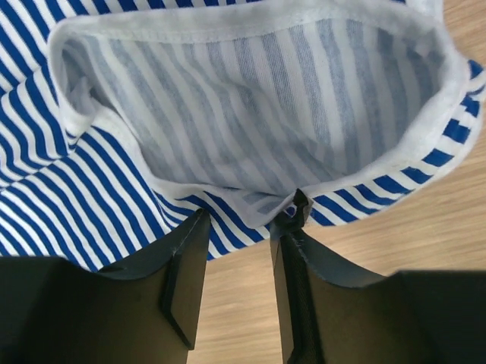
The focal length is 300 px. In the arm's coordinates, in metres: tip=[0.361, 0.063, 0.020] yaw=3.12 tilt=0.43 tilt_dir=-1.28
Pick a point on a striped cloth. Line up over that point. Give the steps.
Striped cloth: pixel (124, 96)
Where the gripper would land: (238, 217)
Error right in the picture ≈ -0.046 m
Error up in the picture ≈ 0.060 m
Picture right, in the arm's axes = (cos(yaw), sin(yaw)) = (cos(3.12), sin(3.12)) = (-1.000, 0.022)
Picture up, in the arm's axes = (-sin(yaw), cos(yaw)) = (-0.022, -1.000)
Move = error right × picture right + error up × picture up = -0.046 × (-1.000, 0.022) + 0.060 × (-0.022, -1.000) = (0.045, -0.061) m
New position = tip + move = (0.361, 0.063) + (0.045, -0.061) = (0.406, 0.002) m
Distance to move = √(0.045² + (-0.061)²) = 0.076 m
Lined up to begin with (within 0.02 m)? 0.076 ≥ 0.02, so no
